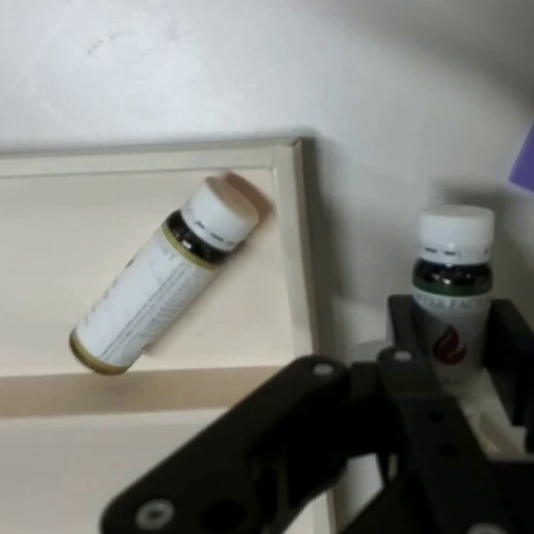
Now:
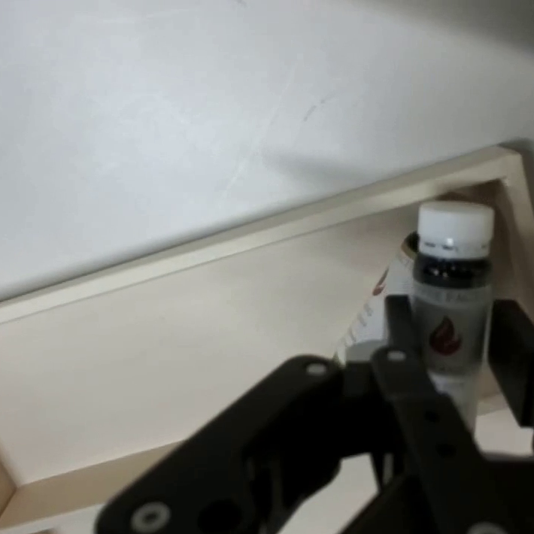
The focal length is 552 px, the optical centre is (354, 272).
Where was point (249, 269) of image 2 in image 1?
[3, 204]
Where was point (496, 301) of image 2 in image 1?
on the gripper
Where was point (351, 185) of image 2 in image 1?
[131, 139]
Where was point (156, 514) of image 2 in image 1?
on the gripper
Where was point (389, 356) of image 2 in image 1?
on the gripper
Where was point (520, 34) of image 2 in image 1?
[335, 21]
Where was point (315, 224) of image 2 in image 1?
[56, 166]
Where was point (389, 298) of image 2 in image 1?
on the gripper
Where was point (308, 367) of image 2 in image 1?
on the gripper
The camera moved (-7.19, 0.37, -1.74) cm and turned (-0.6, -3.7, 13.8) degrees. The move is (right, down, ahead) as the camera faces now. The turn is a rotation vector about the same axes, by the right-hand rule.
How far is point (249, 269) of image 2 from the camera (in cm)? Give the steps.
Same point in image 1: (3, 204)
Lens distortion: small
Without the rotation = (3, 204) rotated by (0.6, 3.7, -13.8) degrees = (44, 279)
Disparity in x = 44 - 249 = -205 px
Pixels from centre = 44 - 354 = -310 px
Depth = (focal length * move right - pixels from centre * move ahead) / disparity = (552 * (-7.19) - (-310) * (-1.74)) / (-205) = (-3968.88 - 539.4) / (-205) = -4508.28 / (-205) = 22.0 cm
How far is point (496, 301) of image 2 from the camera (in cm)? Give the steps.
Same point in image 1: it moves with the camera, so can't triangulate
Depth: about 16.6 cm
